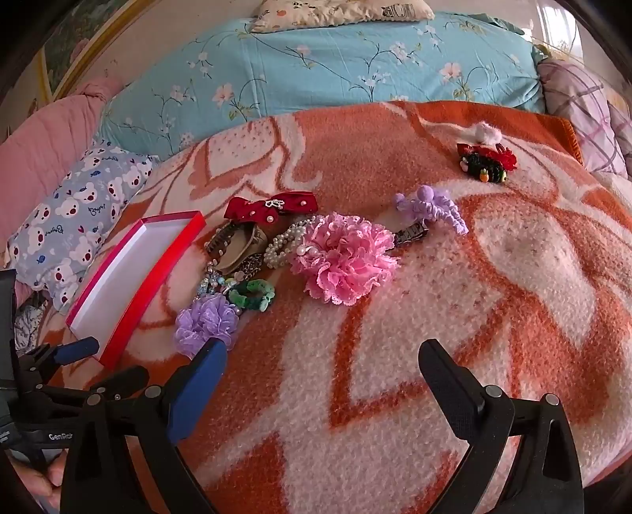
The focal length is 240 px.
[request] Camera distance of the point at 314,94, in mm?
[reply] Roughly 468 mm
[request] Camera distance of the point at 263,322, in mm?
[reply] Roughly 210 mm
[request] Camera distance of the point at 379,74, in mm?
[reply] Roughly 424 mm
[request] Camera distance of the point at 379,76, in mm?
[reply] Roughly 428 mm
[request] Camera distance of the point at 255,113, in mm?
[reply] Roughly 508 mm
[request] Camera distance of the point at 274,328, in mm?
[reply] Roughly 198 mm
